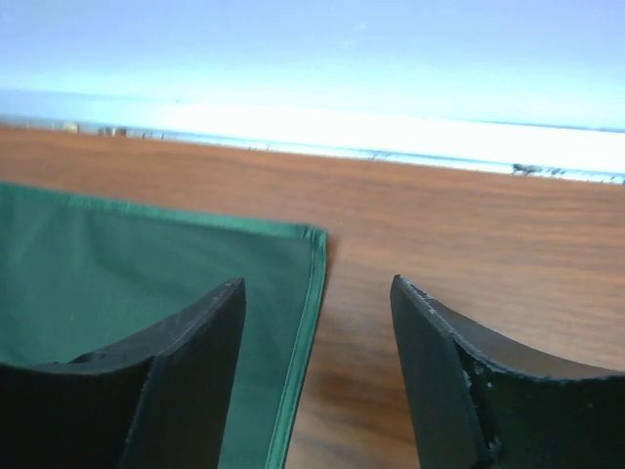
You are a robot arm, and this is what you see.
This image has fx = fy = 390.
[request] I'm checking: the point at column 145, row 189 further than 400mm from the camera? Yes or no?
[reply] no
[request] Work out how far the point at column 203, row 382 is from the camera's viewpoint. Give it in mm. Just the number.
[reply] 97
[request] Length of the straight line joining the point at column 123, row 421 and the point at column 312, row 282? Give it in mm. Just the number.
[reply] 131
[request] distance camera the point at column 123, row 421
Give it in mm. Just the number.
[reply] 59
[request] From where this photo was taken, how far away is the point at column 312, row 282? Give it in mm. Just the number.
[reply] 187
